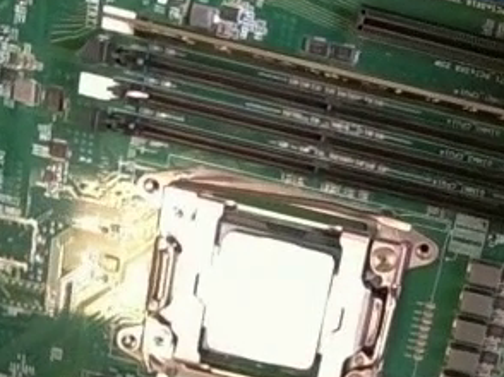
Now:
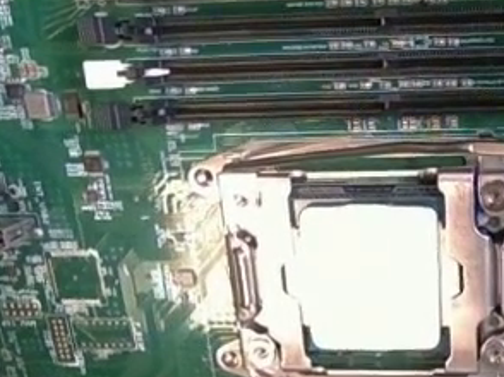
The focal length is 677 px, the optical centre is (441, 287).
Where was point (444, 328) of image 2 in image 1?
[318, 355]
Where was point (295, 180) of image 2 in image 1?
[227, 208]
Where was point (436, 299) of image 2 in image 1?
[317, 330]
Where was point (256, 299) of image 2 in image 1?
[168, 295]
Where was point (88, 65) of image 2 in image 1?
[84, 76]
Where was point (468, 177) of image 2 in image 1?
[365, 240]
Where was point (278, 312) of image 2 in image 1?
[184, 310]
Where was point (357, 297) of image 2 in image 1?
[253, 313]
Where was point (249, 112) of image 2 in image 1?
[204, 145]
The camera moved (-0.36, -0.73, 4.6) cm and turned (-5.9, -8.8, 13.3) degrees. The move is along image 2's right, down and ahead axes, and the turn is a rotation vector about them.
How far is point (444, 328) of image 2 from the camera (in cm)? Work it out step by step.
In image 1: (318, 355)
Lens distortion: small
Without the rotation = (318, 355) rotated by (5.9, 8.8, -13.3) degrees = (433, 299)
Parallax in y = 299 - 328 = -29 px
Pixels from centre = 299 - 287 = 12 px
Depth = (focal length * move down - pixels from centre * move ahead) / parallax = (677 * (-0.73) - 12 * 4.6) / (-29) = (-494.21 - 55.2) / (-29) = -549.41 / (-29) = 18.9 cm
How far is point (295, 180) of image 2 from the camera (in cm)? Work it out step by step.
In image 1: (227, 208)
Lens distortion: small
Without the rotation = (227, 208) rotated by (5.9, 8.8, -13.3) degrees = (314, 180)
Parallax in x = 314 - 295 = 19 px
Pixels from centre = 314 - 441 = -127 px
Depth = (focal length * move right - pixels from centre * move ahead) / parallax = (677 * (-0.36) - (-127) * 4.6) / 19 = (-243.72 - (-584.2)) / 19 = 340.48 / 19 = 17.9 cm
